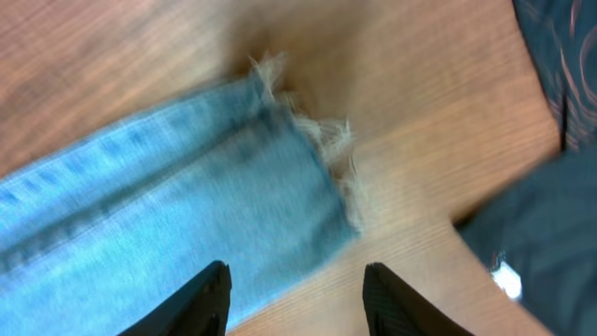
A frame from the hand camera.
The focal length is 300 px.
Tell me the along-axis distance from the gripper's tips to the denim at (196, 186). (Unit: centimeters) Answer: 8.9 centimeters.
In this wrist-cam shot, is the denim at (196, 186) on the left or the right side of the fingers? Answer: Left.
